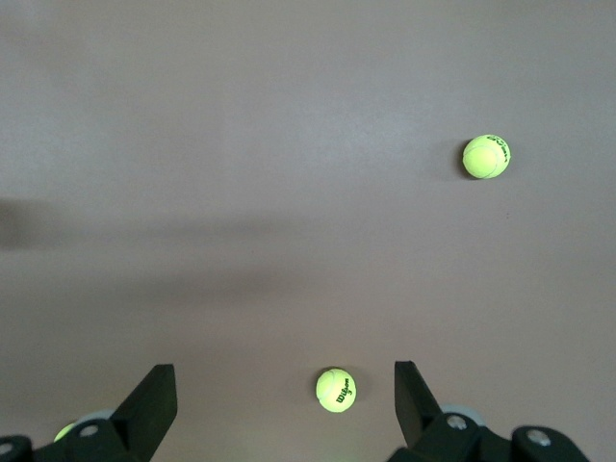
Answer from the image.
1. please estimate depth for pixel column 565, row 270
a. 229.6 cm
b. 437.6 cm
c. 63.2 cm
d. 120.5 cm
c. 63.2 cm
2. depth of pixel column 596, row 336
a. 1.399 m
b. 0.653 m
b. 0.653 m
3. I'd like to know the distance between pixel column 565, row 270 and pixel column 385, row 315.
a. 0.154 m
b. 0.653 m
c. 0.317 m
c. 0.317 m
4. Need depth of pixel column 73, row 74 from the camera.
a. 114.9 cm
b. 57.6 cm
b. 57.6 cm
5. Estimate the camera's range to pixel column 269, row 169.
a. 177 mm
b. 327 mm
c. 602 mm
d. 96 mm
c. 602 mm
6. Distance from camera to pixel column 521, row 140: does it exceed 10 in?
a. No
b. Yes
b. Yes
